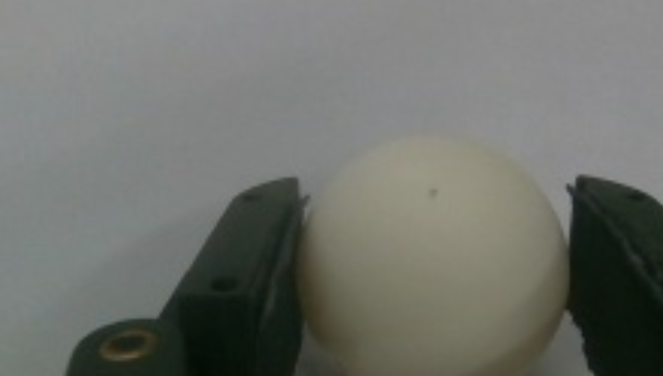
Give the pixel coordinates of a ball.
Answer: (432,272)
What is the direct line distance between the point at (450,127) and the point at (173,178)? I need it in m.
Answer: 0.057 m.
